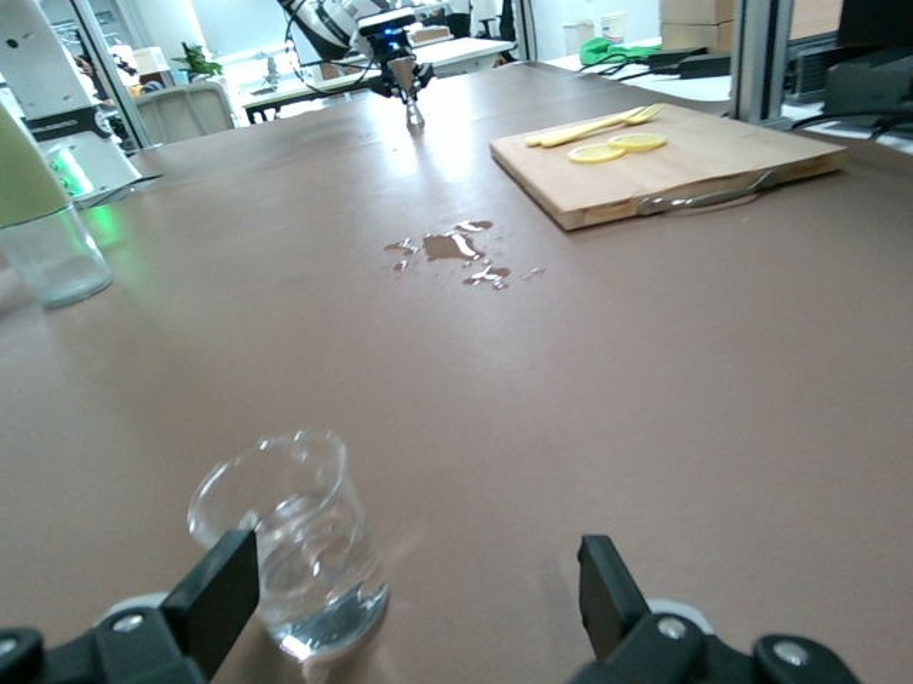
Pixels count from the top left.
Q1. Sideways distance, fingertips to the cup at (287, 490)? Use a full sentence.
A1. With respect to the gripper tips, the lateral displacement of the cup at (287, 490) is 61 mm left.

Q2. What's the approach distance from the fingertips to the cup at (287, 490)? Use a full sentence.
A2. Counting only the direction the gripper points, the cup at (287, 490) is ahead of the jaw tips by 66 mm.

